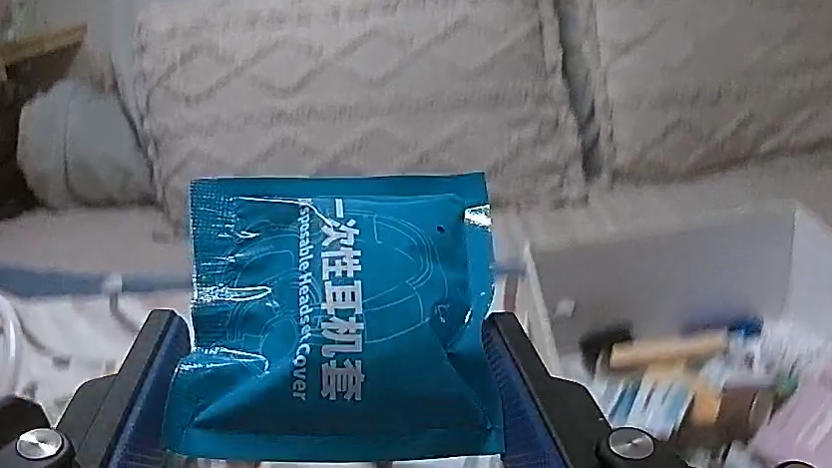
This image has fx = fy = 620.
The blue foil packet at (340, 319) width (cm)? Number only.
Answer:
5.6
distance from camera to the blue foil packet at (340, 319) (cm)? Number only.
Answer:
10.9
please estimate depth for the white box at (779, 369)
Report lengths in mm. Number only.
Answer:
378
